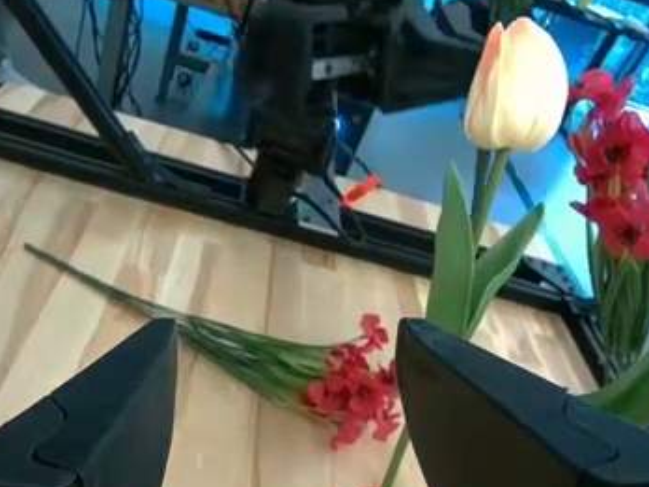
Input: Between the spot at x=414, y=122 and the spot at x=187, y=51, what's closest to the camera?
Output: spot at x=187, y=51
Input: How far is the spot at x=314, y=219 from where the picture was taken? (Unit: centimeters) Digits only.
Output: 68.0
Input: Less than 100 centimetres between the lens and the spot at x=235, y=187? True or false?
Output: true
